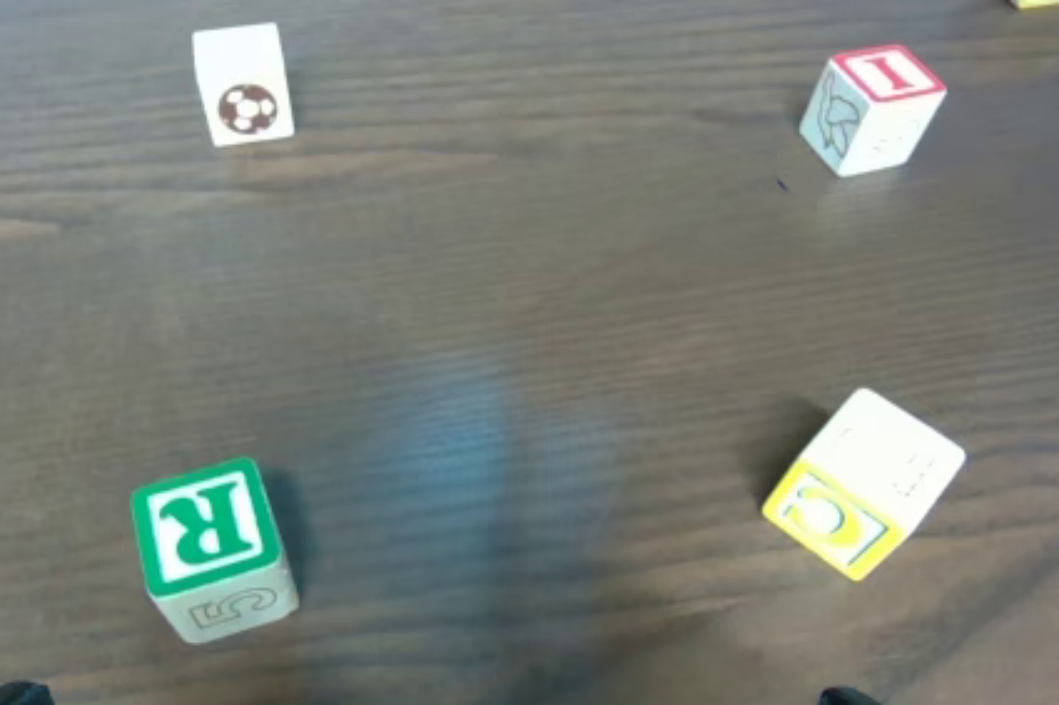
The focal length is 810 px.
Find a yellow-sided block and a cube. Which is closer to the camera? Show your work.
Yellow-sided block: pixel (843, 529), depth ≈ 19.8 cm
Cube: pixel (880, 90), depth ≈ 27.1 cm
Comparison: 19.8 < 27.1
Answer: yellow-sided block
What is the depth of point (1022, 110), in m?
0.314
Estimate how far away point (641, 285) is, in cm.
26.5
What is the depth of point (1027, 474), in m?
0.224
